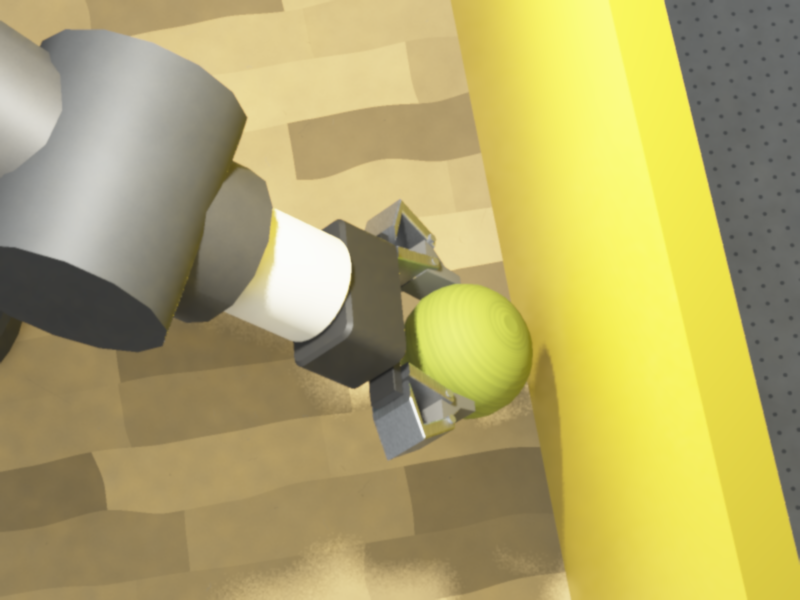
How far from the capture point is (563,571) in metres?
1.35

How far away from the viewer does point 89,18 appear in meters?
1.50

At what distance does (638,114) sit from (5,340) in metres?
0.64

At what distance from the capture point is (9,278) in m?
1.05

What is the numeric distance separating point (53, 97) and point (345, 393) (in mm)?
404

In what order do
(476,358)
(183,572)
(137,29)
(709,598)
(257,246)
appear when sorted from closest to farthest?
(709,598), (257,246), (476,358), (183,572), (137,29)

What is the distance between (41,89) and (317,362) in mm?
203

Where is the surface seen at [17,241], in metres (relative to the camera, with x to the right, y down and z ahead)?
(-0.166, -0.025, 1.014)

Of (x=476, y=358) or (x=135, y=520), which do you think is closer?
(x=476, y=358)

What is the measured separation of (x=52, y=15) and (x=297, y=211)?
0.700 feet

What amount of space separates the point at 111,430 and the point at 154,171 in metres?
0.39

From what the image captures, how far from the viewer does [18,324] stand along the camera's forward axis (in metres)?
1.41

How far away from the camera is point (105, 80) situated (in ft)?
3.43

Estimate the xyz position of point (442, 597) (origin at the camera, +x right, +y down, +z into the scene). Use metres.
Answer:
(0.025, 0.172, 1.350)

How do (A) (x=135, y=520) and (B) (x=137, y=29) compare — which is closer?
(A) (x=135, y=520)

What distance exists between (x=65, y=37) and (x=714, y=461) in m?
0.41

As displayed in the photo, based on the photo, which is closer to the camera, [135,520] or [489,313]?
[489,313]

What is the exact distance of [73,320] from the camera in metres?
1.08

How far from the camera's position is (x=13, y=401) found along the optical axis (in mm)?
1401

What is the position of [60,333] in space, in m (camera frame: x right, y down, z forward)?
(-0.160, 0.016, 1.102)

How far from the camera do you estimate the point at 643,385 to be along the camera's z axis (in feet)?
3.06

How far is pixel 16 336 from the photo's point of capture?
141.1 centimetres

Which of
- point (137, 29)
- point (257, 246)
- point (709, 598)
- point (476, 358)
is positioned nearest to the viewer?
point (709, 598)
